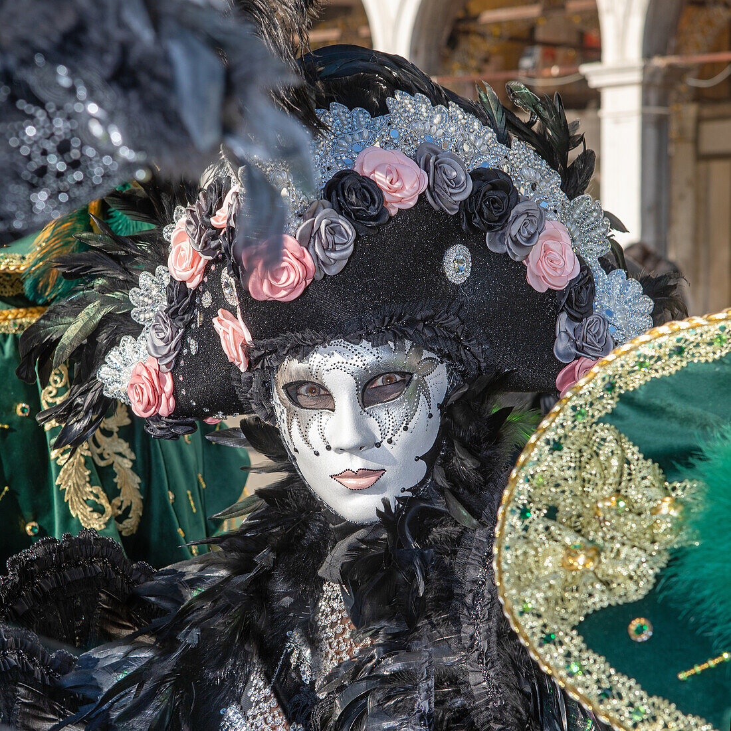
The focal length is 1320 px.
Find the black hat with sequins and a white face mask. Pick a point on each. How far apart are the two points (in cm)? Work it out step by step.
Black hat with sequins: at (353, 256), depth ≈ 116.8 cm
White face mask: at (361, 422), depth ≈ 118.4 cm
Difference across the image ≈ 14.7 cm
Depth difference = 118.4 − 116.8 = 1.6 cm
Straight-line distance = √(difference across the image² + depth difference²) = √(14.7² + 1.6²) = 14.8 cm
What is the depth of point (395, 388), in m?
1.196
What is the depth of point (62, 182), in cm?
81.6
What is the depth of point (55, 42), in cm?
78.8
